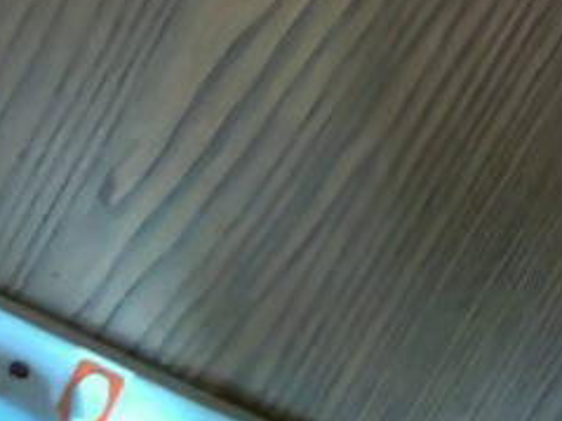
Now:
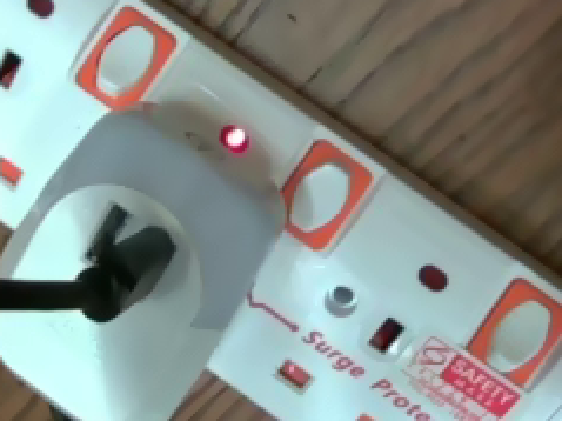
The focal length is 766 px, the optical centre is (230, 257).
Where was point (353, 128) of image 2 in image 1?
[112, 345]
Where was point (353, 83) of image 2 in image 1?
[107, 313]
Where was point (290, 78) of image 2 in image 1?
[62, 316]
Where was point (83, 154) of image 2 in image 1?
out of view
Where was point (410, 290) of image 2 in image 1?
out of view
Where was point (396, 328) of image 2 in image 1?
out of view
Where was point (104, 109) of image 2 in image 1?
out of view
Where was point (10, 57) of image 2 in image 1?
out of view
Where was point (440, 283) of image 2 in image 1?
out of view
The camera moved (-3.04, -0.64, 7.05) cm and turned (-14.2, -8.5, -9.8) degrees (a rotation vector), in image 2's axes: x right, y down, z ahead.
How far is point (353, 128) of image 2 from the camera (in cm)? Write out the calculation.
Match in image 1: (112, 345)
Lens distortion: small
Corrected for the turn = (112, 345) rotated by (14.2, 8.5, 9.8) degrees = (229, 143)
Disparity in x = 229 - 353 = -124 px
Pixels from centre = 229 - 230 = -1 px
Depth = (focal length * move right - pixels from centre * move ahead) / disparity = (766 * (-3.04) - (-1) * 7.05) / (-124) = (-2328.64 - (-7.05)) / (-124) = -2321.59 / (-124) = 18.7 cm
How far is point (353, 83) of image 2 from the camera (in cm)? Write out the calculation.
Match in image 1: (107, 313)
Lens distortion: small
Corrected for the turn = (107, 313) rotated by (14.2, 8.5, 9.8) degrees = (229, 111)
Disparity in x = 229 - 353 = -124 px
Pixels from centre = 229 - 230 = -1 px
Depth = (focal length * move right - pixels from centre * move ahead) / disparity = (766 * (-3.04) - (-1) * 7.05) / (-124) = (-2328.64 - (-7.05)) / (-124) = -2321.59 / (-124) = 18.7 cm
